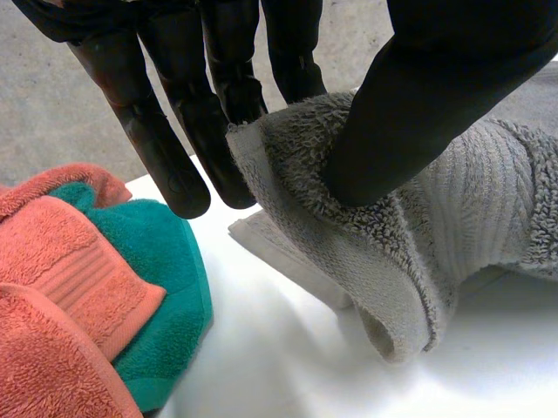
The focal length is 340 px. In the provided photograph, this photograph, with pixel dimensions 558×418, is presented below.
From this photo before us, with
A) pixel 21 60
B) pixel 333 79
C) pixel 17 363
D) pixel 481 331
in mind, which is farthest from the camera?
pixel 333 79

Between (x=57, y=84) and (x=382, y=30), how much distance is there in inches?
24.33

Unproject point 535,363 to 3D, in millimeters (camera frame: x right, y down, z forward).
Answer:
(132, 78, 175)

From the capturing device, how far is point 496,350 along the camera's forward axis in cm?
18.6

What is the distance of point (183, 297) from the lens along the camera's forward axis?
0.272 metres

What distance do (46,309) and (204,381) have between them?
0.104 m

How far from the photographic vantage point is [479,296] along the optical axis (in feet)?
0.720

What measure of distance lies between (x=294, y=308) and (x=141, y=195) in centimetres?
39.3

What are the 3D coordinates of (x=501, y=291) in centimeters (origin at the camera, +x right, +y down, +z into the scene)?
(14.2, 5.1, 21.8)

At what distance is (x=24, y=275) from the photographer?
214 millimetres

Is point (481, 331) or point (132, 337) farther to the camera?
point (132, 337)

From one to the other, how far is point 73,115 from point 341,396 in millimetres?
596

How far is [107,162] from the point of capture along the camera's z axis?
61.5 centimetres

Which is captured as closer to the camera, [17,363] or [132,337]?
[17,363]

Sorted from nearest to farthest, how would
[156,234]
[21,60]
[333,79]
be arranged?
1. [156,234]
2. [21,60]
3. [333,79]

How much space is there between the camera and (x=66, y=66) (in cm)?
53.6

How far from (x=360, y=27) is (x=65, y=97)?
562 millimetres

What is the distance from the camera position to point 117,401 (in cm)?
18.0

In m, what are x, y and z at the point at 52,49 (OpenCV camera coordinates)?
(-0.349, -0.251, 0.522)

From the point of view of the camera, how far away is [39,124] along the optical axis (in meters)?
0.554

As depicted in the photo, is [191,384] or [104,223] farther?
[104,223]

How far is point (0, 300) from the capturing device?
0.638 feet

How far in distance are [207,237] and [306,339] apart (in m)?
0.185
